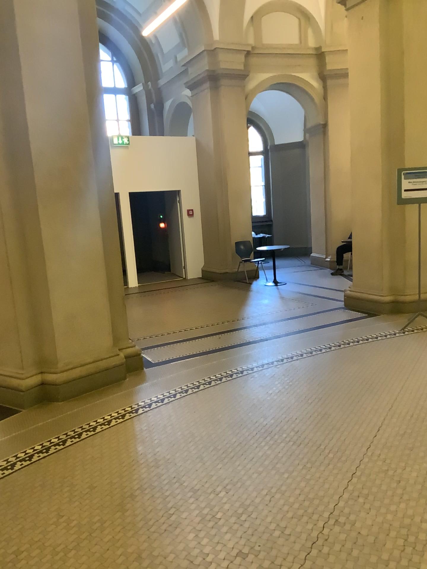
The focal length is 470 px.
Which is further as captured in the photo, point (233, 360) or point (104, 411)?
point (233, 360)

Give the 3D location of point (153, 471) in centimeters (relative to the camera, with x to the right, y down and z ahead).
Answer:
(-35, 115, 281)

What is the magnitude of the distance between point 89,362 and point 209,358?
47.1 inches

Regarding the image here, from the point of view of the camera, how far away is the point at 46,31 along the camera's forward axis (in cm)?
382

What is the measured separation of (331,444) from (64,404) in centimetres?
219

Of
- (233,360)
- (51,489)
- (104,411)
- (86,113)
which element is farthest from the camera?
(233,360)

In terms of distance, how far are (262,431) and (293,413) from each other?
0.35 metres

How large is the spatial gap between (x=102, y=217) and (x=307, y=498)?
2.90 metres

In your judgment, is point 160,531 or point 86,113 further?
point 86,113

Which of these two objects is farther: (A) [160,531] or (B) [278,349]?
(B) [278,349]

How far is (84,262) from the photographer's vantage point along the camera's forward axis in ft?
13.8

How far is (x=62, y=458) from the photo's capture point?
120 inches

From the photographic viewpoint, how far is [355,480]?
8.46 ft

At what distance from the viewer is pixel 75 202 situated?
4.10m

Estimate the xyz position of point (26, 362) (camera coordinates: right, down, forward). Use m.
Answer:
(-1.59, 0.72, 4.04)

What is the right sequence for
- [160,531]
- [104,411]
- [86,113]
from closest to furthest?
[160,531] → [104,411] → [86,113]

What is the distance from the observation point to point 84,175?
414 cm

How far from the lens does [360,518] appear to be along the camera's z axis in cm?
228

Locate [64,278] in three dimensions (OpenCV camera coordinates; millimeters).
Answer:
(-1273, -4, 4062)

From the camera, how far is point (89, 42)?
4.06 metres

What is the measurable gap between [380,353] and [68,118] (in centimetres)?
356

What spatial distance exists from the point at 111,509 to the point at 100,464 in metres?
0.49

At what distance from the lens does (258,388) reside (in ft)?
13.0
